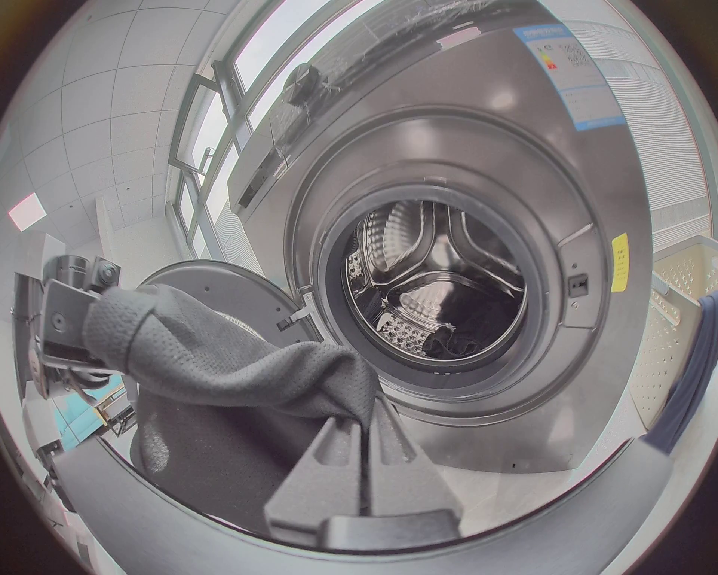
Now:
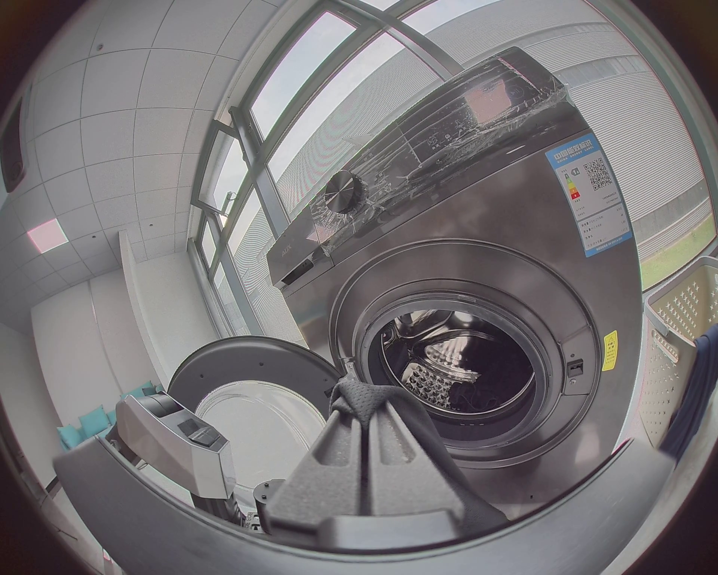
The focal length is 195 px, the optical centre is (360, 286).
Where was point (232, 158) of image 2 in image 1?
[213, 113]
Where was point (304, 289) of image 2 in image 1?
[260, 206]
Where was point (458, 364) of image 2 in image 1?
[435, 317]
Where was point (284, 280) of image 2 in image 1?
[241, 201]
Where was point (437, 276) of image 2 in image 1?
[401, 159]
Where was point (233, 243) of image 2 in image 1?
[211, 203]
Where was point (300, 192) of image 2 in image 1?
hidden
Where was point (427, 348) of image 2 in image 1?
[402, 297]
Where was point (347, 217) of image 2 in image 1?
[302, 107]
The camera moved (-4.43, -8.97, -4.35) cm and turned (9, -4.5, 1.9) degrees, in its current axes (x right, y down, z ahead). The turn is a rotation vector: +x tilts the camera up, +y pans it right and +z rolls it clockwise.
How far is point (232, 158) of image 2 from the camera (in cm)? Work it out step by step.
In image 1: (213, 113)
Lens distortion: too large to triangulate
Depth by eye ≈ 171.3 cm
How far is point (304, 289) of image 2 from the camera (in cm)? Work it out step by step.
In image 1: (260, 206)
Lens distortion: too large to triangulate
Depth by eye ≈ 38.2 cm
